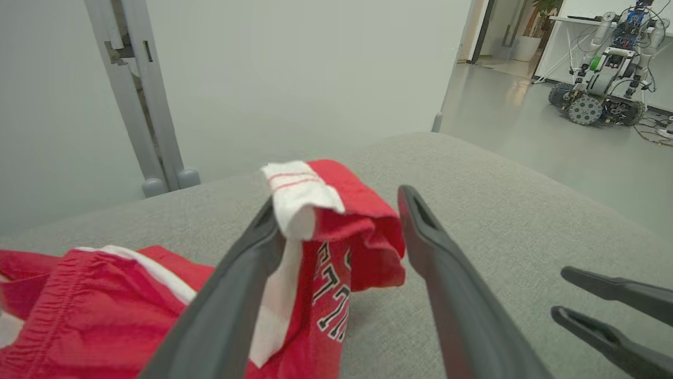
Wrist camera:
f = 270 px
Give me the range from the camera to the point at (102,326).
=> Close to 146 millimeters.
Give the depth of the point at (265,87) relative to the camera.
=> About 602 millimeters from the camera.
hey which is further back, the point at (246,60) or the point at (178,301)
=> It would be the point at (246,60).
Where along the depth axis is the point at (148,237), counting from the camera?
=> It's 253 millimeters away.
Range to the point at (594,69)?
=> Maybe 2022 millimeters.
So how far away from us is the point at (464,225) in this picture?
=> Around 308 millimeters.
